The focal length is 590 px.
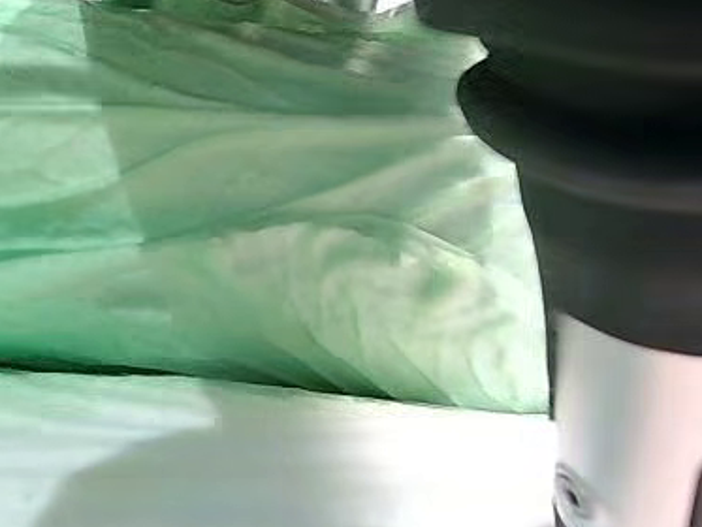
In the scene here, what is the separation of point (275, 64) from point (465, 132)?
42 mm

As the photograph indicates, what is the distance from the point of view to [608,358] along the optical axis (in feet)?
0.250

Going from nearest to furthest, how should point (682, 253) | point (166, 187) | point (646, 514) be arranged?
point (682, 253) < point (646, 514) < point (166, 187)

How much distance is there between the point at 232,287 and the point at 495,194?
59 millimetres

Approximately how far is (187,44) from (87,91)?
23 millimetres

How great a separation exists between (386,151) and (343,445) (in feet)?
0.197

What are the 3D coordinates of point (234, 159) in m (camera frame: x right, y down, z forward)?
(-0.024, -0.021, 0.118)

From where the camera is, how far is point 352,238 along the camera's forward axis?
0.403ft

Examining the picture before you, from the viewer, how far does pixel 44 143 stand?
0.369 feet

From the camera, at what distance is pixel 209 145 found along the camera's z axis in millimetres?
117

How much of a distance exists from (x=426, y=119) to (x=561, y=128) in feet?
0.213

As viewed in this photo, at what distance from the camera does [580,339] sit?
3.07 inches

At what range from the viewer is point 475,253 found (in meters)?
0.129

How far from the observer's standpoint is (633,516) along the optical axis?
3.41 inches

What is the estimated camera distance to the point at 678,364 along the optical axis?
0.072 meters

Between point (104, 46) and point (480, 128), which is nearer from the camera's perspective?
point (480, 128)

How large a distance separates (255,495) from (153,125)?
0.242ft

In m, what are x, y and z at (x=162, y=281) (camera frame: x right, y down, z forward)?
(-0.038, 0.004, 0.115)

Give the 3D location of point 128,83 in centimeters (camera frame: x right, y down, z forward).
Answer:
(-4.5, -3.7, 11.6)

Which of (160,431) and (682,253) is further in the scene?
(160,431)

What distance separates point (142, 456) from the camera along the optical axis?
0.347 ft

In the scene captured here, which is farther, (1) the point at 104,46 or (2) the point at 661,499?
(1) the point at 104,46

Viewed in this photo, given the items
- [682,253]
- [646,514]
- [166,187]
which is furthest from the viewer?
[166,187]
